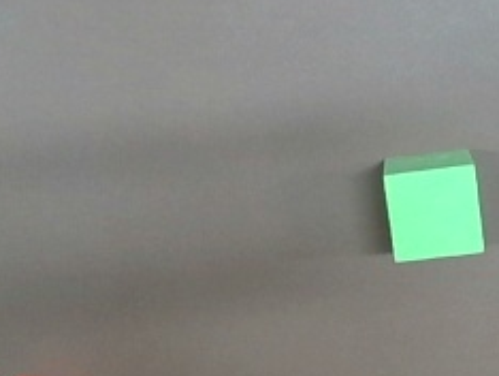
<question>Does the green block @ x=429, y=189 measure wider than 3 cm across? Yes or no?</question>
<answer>Yes.</answer>
